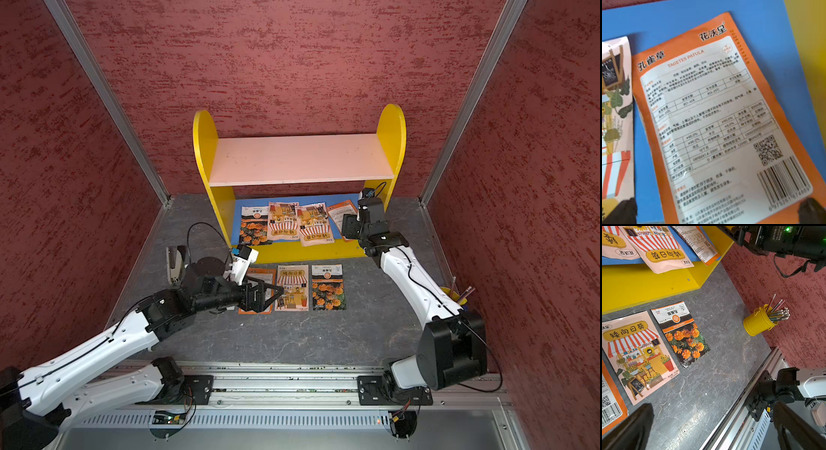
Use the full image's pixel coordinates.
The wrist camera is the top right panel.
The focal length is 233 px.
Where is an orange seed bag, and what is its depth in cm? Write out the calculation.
Pixel: (720, 121)
Edges: (655, 171), (780, 107)
Size in pixels = sqrt((780 - 655)^2 + (171 - 107)^2) = 140 px
True size ≈ 10.8 cm
Distance from the camera = focal length * true size / size in pixels = 233 * 10.8 / 140 = 18.0 cm
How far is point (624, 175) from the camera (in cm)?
17.8
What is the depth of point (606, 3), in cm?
47.8
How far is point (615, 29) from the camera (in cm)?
24.6
